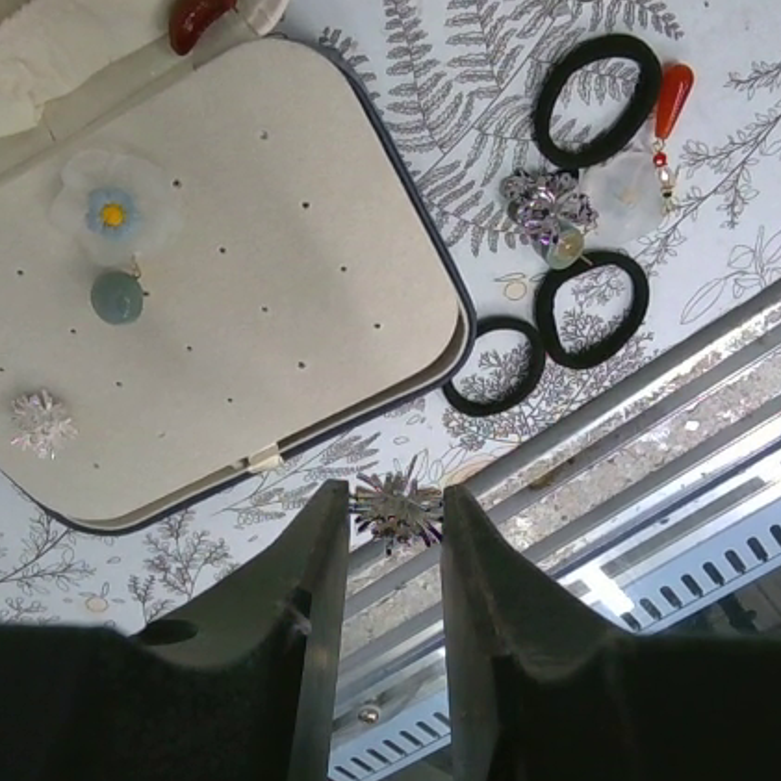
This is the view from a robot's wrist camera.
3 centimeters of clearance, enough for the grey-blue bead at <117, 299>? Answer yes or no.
Yes.

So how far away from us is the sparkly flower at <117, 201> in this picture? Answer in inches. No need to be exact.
About 7 inches.

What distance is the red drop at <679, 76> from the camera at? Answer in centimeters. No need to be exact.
About 21 centimeters.

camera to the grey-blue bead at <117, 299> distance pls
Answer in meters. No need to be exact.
About 0.19 meters.

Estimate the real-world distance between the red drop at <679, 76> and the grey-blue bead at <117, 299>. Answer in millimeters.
About 172 millimeters.

